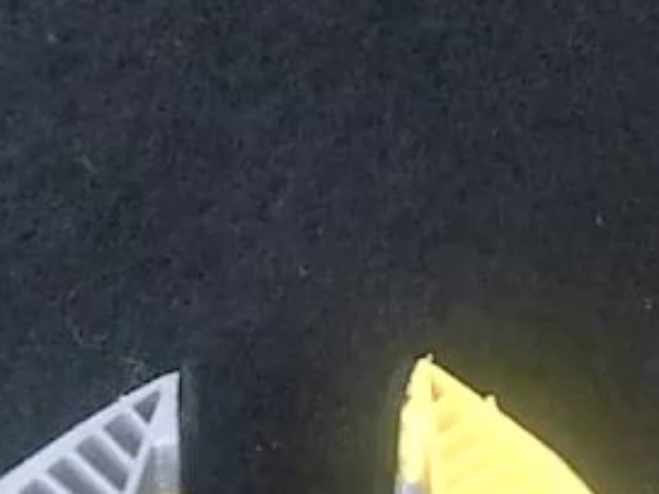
**Question:** Camera-to-spot at pixel 197,177 range?
A. 86 millimetres
B. 154 millimetres
C. 48 millimetres
D. 277 millimetres
**Answer:** B. 154 millimetres

**Question:** depth of the spot at pixel 454,245
A. 333 millimetres
B. 160 millimetres
**Answer:** B. 160 millimetres

**Question:** What's the camera's distance to the spot at pixel 15,325?
A. 219 millimetres
B. 326 millimetres
C. 147 millimetres
**Answer:** C. 147 millimetres

**Question:** How far does the spot at pixel 296,124 lie from the point of view of this shot?
A. 305 millimetres
B. 158 millimetres
C. 588 millimetres
**Answer:** B. 158 millimetres

**Question:** Along the viewing direction, how far away is the spot at pixel 427,141?
A. 162 millimetres
B. 267 millimetres
**Answer:** A. 162 millimetres

**Question:** Let me check the distance from the spot at pixel 427,141 to the spot at pixel 454,245.
**Answer:** 16 millimetres

